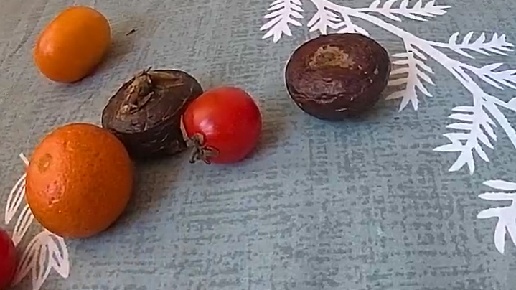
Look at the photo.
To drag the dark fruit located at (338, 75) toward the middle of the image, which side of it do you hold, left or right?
left
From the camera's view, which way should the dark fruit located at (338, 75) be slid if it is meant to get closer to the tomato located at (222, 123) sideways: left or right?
left
